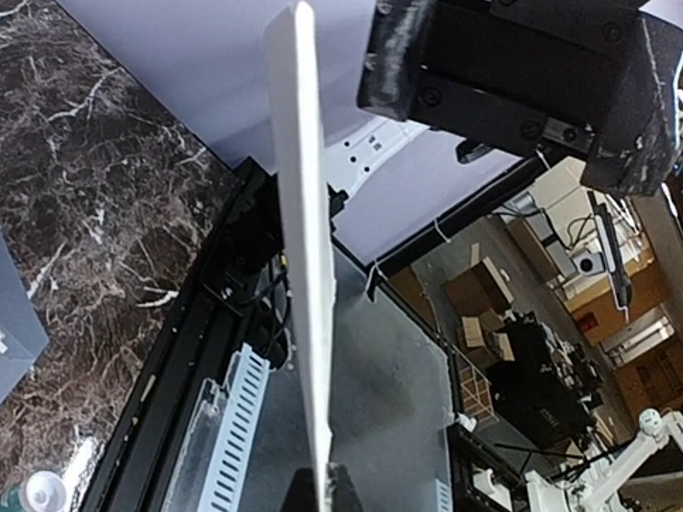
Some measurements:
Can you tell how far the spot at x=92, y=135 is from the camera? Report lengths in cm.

47.5 cm

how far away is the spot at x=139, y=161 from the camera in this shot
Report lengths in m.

0.522 m

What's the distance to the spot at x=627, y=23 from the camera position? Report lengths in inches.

5.5 in

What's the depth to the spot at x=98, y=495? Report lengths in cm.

28.5 cm

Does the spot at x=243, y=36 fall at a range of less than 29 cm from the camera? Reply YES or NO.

NO

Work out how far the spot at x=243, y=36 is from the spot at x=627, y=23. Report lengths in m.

0.596 m

